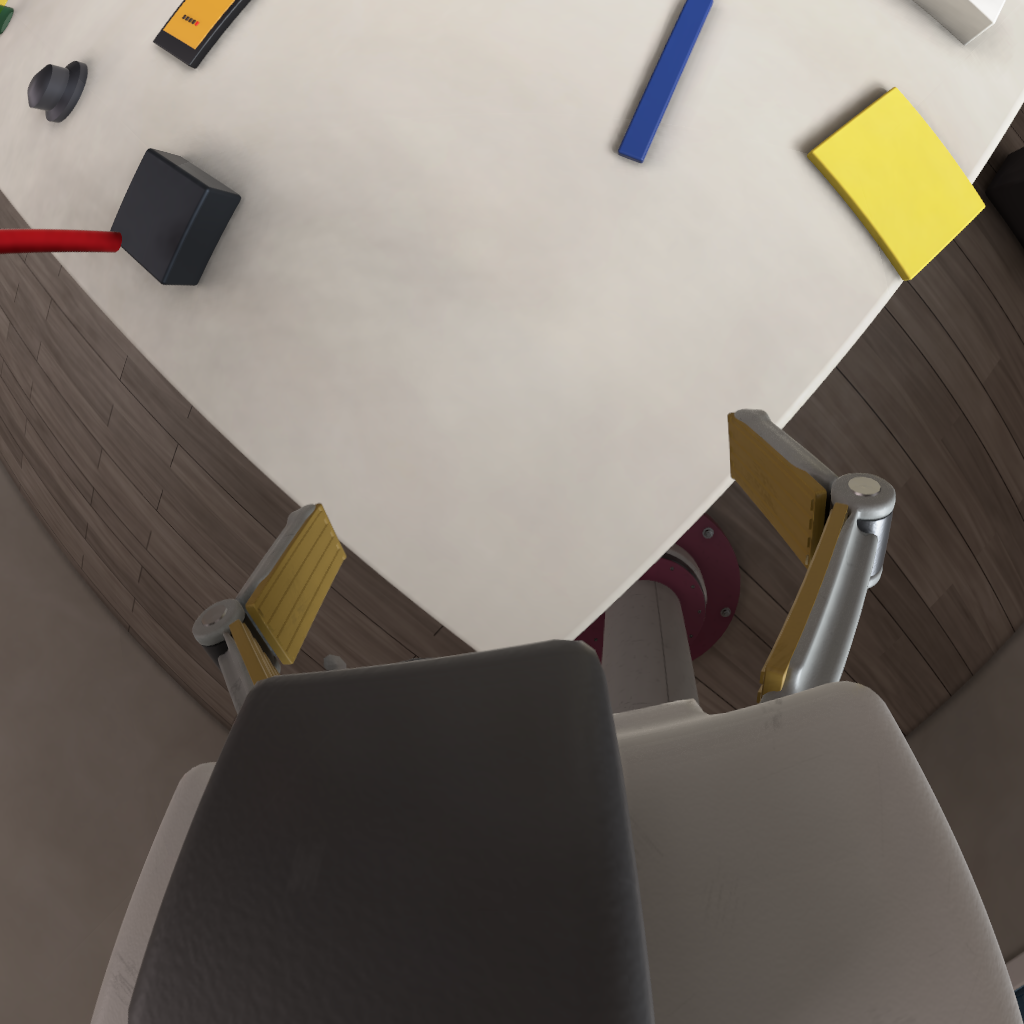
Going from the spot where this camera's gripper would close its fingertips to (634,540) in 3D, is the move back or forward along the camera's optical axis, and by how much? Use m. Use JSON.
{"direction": "forward", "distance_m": 0.185}

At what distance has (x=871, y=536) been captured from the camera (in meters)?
0.097

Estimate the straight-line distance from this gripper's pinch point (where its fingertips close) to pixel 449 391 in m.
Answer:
0.197

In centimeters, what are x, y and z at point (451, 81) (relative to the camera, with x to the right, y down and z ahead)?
(-4.3, -30.8, 27.0)

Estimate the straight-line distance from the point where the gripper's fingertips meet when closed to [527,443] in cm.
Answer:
18.1

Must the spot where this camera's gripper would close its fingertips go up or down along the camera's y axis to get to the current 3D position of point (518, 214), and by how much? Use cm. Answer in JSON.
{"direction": "up", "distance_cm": 18.9}

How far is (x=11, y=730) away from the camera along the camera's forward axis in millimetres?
1063

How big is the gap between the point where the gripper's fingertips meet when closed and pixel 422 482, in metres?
0.215

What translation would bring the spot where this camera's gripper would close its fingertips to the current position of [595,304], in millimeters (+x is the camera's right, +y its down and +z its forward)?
(50, -127, 137)

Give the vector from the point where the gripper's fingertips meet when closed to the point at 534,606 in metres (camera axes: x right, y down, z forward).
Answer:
(0.013, 0.082, 0.218)

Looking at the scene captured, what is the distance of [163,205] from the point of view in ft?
0.959

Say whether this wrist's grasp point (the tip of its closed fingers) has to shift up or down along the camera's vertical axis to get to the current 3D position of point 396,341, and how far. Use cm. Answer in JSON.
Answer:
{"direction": "up", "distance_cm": 11.3}

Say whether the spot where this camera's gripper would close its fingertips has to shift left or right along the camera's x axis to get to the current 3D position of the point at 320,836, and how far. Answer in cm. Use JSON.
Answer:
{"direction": "left", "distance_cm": 1.6}

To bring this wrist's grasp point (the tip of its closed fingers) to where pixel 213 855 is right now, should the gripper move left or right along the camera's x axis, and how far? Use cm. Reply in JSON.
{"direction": "left", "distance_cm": 2.4}

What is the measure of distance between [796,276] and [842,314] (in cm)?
4.2

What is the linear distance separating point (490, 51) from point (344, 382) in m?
0.276

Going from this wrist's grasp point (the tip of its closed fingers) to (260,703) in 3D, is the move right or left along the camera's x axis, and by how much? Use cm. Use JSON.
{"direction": "left", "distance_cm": 2.5}

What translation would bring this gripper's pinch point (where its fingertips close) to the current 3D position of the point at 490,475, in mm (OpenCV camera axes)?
(-20, -18, 190)

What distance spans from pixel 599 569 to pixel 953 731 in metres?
1.578

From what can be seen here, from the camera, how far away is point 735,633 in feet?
3.932
